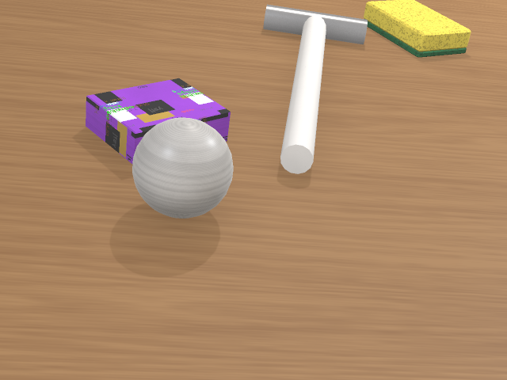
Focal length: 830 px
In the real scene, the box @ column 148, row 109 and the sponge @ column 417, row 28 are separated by 37.9 cm, point to point.
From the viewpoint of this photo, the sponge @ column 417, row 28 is 89.3 cm away.
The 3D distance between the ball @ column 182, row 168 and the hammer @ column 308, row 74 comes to 25.9 cm.
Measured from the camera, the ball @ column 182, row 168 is 51.9 cm away.
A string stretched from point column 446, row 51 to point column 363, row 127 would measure 23.7 cm.
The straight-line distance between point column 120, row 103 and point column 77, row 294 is 20.6 cm.
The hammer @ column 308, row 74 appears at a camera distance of 74.4 cm.
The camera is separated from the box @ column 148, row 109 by 63.7 cm.
